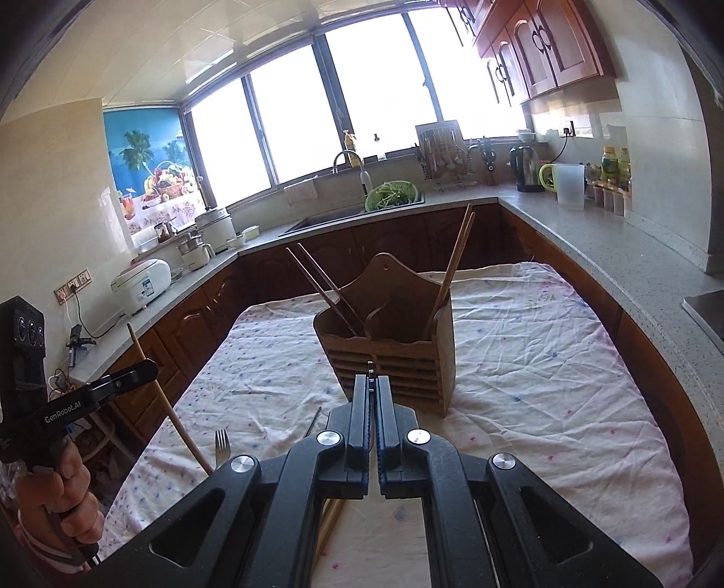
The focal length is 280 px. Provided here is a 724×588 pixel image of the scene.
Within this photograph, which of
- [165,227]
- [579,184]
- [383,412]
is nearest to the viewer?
[383,412]

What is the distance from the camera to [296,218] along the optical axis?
189.4 cm

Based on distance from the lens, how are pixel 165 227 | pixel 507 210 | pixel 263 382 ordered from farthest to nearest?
1. pixel 165 227
2. pixel 507 210
3. pixel 263 382

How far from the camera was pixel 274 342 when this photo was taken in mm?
579

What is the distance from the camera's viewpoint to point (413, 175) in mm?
1603

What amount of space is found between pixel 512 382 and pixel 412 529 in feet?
0.733

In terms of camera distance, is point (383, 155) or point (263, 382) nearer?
point (263, 382)

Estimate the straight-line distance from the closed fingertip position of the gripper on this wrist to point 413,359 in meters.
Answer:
0.165

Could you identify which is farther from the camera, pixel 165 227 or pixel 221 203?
pixel 221 203

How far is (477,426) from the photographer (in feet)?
0.948

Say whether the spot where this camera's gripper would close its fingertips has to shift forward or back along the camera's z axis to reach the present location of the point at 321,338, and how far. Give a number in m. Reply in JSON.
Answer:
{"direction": "forward", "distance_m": 0.200}

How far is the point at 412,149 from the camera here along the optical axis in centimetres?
162.6

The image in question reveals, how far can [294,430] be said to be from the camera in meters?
0.351

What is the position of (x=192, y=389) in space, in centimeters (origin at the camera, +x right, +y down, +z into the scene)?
(-37.3, 16.7, 49.2)

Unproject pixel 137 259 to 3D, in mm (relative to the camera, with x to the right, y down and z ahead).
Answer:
(-1422, -317, 1268)

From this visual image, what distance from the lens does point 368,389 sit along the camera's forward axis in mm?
111

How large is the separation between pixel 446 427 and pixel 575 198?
3.050ft

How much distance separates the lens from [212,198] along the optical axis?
207.9cm

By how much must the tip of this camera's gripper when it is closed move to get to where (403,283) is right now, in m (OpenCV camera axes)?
(0.040, -0.068, 0.187)

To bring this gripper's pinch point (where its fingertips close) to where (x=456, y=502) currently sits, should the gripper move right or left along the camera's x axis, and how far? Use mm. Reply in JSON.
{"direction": "right", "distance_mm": 20}

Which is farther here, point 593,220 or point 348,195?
point 348,195

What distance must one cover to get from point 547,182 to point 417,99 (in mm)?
1235

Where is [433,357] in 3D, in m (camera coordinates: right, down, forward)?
(0.066, 0.047, 0.272)

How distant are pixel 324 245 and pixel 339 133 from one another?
0.983m

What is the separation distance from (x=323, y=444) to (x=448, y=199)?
52.92 inches

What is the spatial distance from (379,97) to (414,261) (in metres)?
1.273

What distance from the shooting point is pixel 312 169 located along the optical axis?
1.898 m
